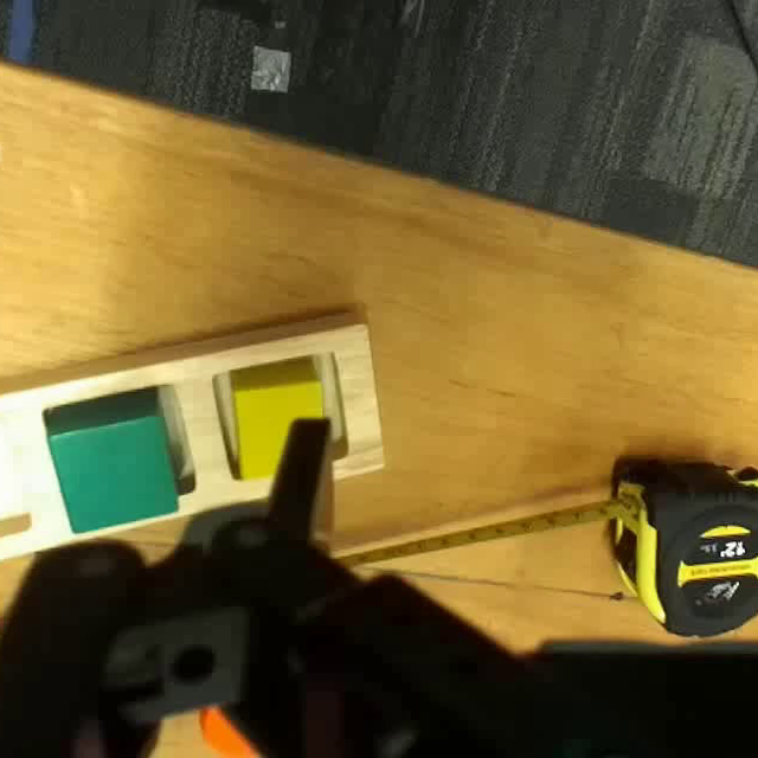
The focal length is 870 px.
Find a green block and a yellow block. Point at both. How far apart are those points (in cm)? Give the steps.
Green block: at (116, 468), depth ≈ 25.6 cm
Yellow block: at (265, 416), depth ≈ 26.9 cm
Offset in the image plane ≈ 4.4 cm
Depth offset = 26.9 - 25.6 = 1.3 cm
Straight-line distance = √(offset in the image plane² + depth offset²) = √(4.4² + 1.3²) = 4.6 cm
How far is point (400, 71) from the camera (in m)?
1.099
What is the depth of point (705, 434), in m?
0.338
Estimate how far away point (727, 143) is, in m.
1.253
